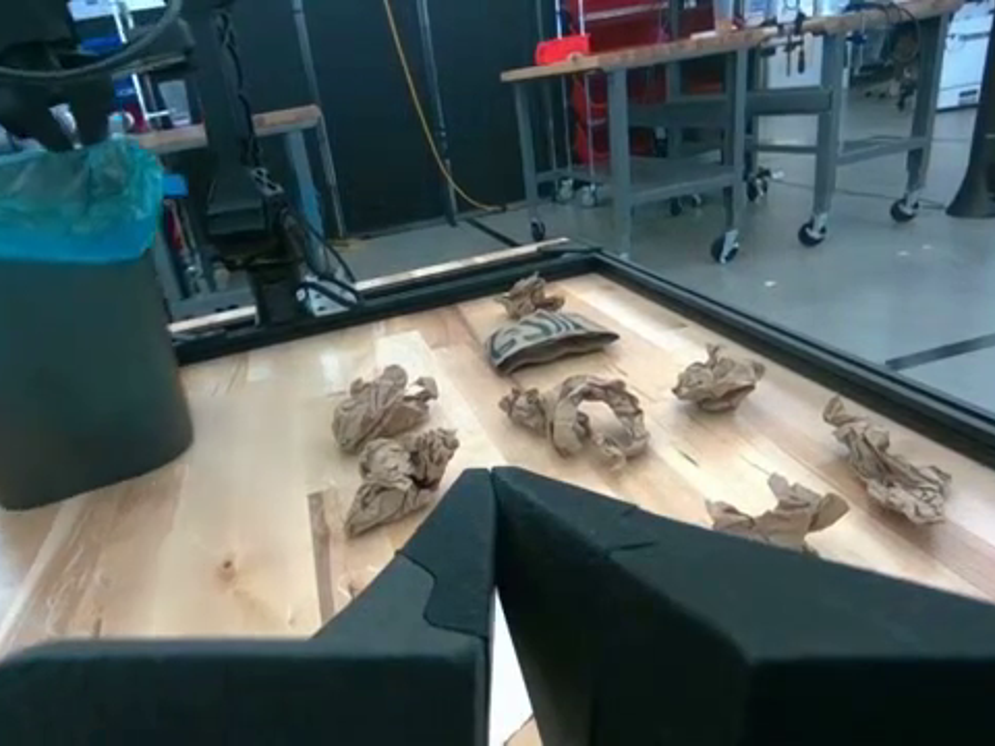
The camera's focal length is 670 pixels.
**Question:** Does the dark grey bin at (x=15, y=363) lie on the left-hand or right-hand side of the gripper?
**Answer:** left

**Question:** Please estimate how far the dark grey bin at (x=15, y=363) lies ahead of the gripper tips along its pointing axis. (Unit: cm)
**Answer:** 31.3 centimeters

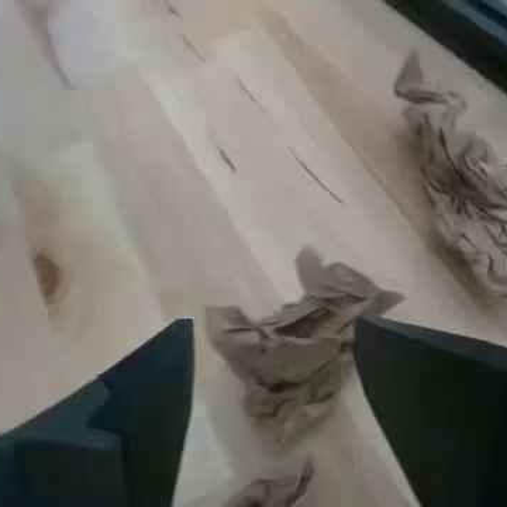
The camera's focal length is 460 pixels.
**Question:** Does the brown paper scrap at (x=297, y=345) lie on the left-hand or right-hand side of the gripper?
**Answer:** right

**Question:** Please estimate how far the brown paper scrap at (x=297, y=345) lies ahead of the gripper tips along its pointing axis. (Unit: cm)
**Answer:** 2.7 centimeters

